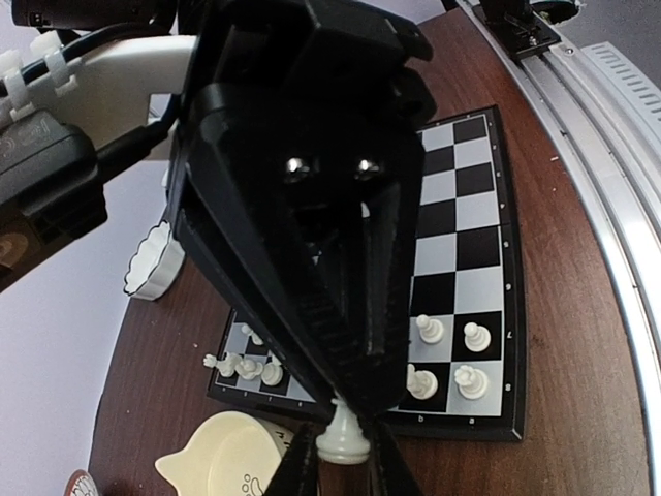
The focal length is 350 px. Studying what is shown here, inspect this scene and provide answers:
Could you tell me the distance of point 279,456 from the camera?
20.4 centimetres

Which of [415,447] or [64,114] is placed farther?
[415,447]

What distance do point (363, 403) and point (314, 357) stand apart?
0.02 meters

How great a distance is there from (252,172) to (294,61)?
0.03 m

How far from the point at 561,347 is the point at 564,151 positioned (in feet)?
0.53

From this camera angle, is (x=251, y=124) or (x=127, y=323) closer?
(x=251, y=124)

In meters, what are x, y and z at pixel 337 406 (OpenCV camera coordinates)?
(-0.001, 0.041, 0.091)

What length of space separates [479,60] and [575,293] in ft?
1.04

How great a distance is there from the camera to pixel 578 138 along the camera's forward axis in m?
0.23

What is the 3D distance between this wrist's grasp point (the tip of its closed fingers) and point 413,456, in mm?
133

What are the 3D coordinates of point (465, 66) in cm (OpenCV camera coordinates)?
(15.5, -23.7, 36.8)

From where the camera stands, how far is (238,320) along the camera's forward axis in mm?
333

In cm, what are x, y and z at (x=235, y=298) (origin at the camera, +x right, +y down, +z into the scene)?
(-3.1, 1.2, 10.0)

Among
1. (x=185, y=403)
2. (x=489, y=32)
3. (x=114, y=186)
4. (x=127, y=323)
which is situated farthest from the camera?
(x=114, y=186)

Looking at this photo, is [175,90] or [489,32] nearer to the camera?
[175,90]

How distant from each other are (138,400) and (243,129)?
480mm

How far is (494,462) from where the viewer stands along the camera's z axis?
165 mm

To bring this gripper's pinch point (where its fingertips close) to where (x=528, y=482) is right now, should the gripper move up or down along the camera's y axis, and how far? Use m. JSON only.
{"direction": "down", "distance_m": 0.073}

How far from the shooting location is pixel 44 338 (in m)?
0.44

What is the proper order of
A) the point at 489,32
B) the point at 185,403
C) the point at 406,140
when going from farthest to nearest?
the point at 489,32 > the point at 185,403 > the point at 406,140

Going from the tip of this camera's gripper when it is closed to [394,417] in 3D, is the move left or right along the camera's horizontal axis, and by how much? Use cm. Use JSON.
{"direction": "right", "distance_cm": 3.2}

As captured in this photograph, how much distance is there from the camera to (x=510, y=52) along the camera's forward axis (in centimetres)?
31.8

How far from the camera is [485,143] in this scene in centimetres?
26.9

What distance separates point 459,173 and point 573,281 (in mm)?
128

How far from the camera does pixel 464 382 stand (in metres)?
0.16

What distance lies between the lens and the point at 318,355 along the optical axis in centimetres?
7.9

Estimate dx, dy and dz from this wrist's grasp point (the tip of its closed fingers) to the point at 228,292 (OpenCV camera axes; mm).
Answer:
(-35, -42, 8)
